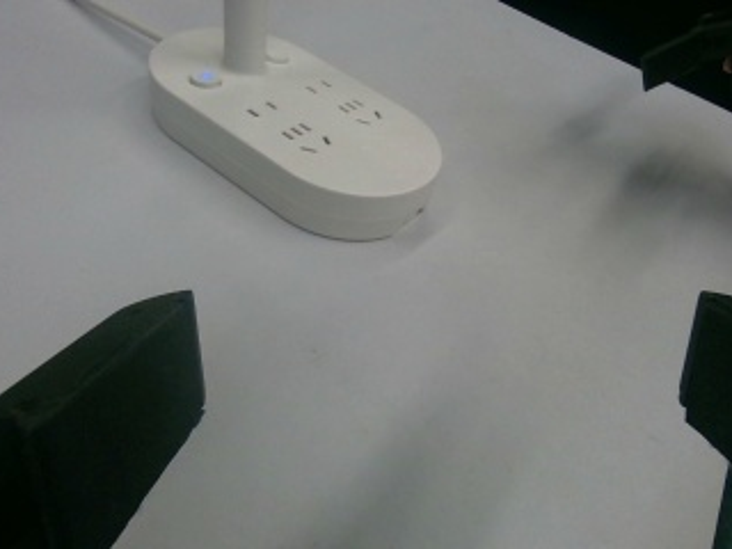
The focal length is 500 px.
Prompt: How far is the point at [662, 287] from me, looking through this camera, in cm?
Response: 27.7 cm

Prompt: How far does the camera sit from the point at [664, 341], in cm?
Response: 24.7 cm

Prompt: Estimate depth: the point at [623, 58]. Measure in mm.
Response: 610 mm

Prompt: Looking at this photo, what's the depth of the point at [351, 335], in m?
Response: 0.214 m

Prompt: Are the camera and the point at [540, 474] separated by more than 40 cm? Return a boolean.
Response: false

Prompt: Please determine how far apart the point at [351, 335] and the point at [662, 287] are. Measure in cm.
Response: 19.0 cm

